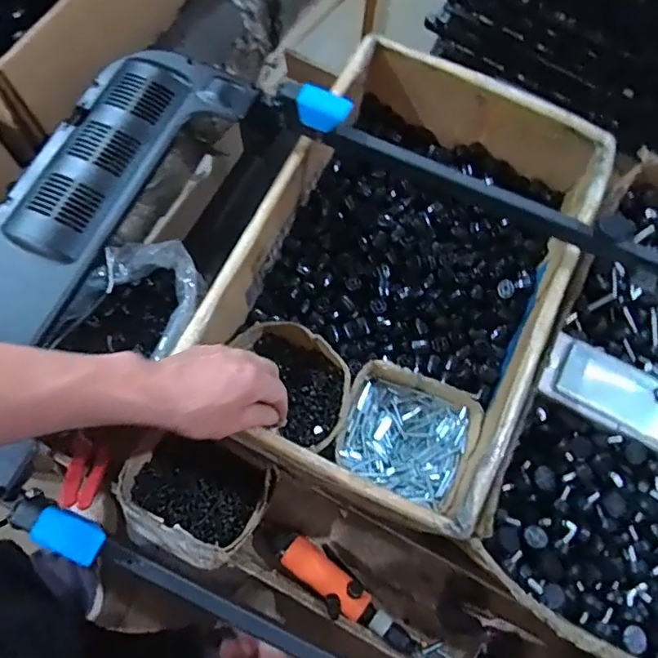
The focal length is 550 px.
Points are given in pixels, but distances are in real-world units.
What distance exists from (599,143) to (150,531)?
704 millimetres

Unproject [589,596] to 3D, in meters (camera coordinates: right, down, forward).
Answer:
(0.291, 0.299, 0.614)

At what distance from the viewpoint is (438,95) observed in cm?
72.1

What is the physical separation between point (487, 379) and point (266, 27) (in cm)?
55.1

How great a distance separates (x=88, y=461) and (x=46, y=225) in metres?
0.32

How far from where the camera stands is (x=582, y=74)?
4.916 ft

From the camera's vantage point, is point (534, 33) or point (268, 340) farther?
point (534, 33)

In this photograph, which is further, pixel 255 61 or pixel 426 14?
pixel 426 14

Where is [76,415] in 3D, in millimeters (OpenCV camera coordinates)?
(-191, 66, 414)

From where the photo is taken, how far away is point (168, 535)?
0.62 meters

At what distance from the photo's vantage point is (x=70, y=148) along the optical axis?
575 millimetres

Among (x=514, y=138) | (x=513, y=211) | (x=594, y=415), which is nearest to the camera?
(x=513, y=211)

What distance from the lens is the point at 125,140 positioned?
1.904ft

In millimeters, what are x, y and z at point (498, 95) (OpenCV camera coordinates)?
(212, -291, 686)

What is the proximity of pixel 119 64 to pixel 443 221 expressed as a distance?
44.9 centimetres

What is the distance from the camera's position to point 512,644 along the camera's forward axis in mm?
695

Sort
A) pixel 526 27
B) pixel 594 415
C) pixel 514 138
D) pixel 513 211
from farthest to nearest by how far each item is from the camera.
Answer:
1. pixel 526 27
2. pixel 514 138
3. pixel 594 415
4. pixel 513 211

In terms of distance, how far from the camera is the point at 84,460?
71.4 cm

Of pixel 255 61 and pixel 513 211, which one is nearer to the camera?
pixel 513 211

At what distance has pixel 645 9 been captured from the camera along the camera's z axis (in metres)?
1.33

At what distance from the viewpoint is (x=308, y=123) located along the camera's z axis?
609mm

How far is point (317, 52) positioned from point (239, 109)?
67.0 cm

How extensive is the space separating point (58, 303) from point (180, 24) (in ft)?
1.36
